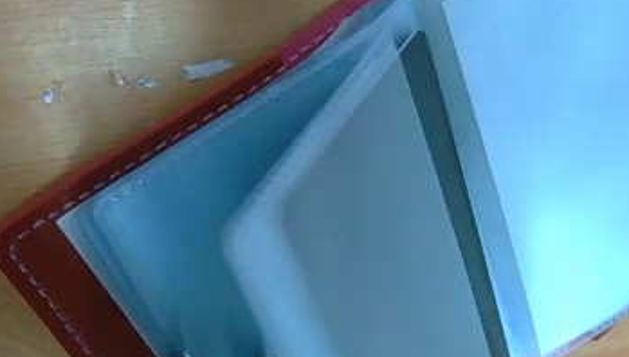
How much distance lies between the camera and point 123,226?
12.6 cm

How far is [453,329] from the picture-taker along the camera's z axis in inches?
6.36

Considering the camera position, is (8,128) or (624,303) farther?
(624,303)

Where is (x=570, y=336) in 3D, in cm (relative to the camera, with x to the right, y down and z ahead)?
(5.7, 3.6, 17.8)

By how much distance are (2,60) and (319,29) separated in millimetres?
54

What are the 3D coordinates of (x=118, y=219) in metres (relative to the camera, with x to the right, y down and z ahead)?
(-0.032, 0.007, 0.125)

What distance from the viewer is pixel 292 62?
138mm

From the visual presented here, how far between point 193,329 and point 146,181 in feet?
0.096

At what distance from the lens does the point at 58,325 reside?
0.430ft

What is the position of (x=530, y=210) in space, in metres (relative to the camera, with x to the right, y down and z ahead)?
(0.042, 0.007, 0.161)

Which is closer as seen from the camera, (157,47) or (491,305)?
(157,47)

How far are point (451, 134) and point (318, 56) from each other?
1.22 inches

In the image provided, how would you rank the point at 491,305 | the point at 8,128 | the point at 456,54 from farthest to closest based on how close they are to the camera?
the point at 491,305, the point at 456,54, the point at 8,128

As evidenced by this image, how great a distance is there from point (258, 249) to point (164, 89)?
0.102 feet

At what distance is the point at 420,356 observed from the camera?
15.8cm

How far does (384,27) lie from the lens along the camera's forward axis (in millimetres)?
137

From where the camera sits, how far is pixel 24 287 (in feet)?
0.417

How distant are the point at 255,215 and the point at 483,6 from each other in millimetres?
54

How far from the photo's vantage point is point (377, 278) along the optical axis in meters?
0.147

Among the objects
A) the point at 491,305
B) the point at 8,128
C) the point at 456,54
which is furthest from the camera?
the point at 491,305

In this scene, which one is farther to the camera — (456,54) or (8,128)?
(456,54)

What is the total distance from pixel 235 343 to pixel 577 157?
7.7 centimetres

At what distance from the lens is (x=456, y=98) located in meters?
0.147
